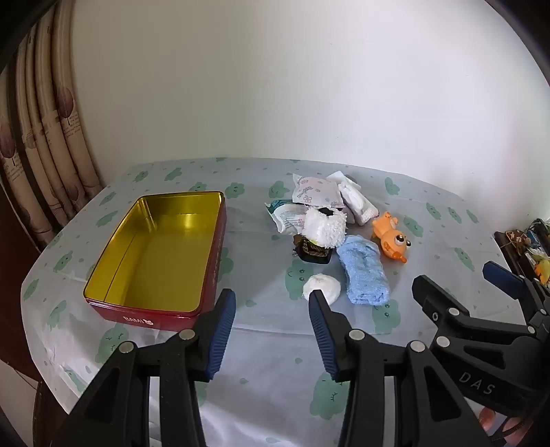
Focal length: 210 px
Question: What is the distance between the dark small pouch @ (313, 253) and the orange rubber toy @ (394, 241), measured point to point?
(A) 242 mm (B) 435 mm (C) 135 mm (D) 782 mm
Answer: C

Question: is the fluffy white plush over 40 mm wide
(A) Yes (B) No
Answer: A

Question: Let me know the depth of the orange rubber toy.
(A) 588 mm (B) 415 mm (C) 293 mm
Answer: C

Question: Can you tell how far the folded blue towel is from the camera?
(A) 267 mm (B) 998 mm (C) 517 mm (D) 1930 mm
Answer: A

